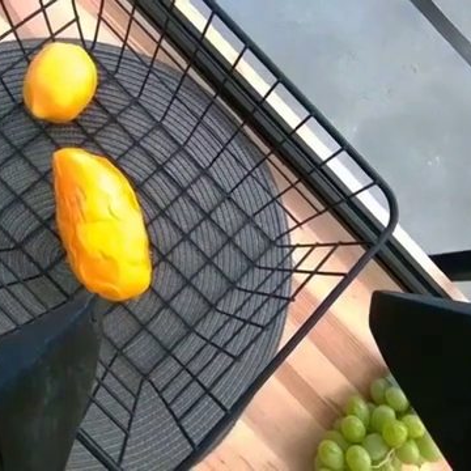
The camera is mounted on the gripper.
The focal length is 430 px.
Starting a slow upward pan at the bottom of the picture, which would a viewer see before the other: the wrinkled orange toy mango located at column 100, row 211 or the yellow lemon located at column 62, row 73? Answer: The wrinkled orange toy mango.
Is the horizontal gap from the yellow lemon to the left edge bigger than half the image width? Answer: No.
